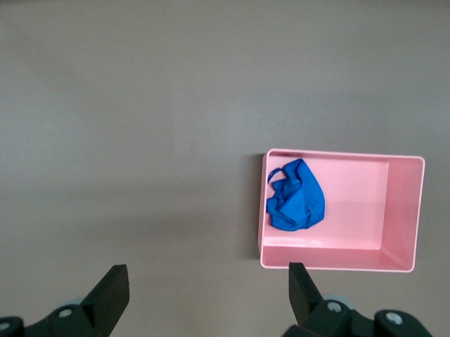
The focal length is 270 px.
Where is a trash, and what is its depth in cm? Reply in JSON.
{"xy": [297, 197], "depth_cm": 59.3}
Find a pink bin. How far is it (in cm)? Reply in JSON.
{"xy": [337, 258], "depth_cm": 60.4}
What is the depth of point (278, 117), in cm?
62.5
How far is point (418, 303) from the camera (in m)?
0.671
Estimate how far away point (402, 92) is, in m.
0.627
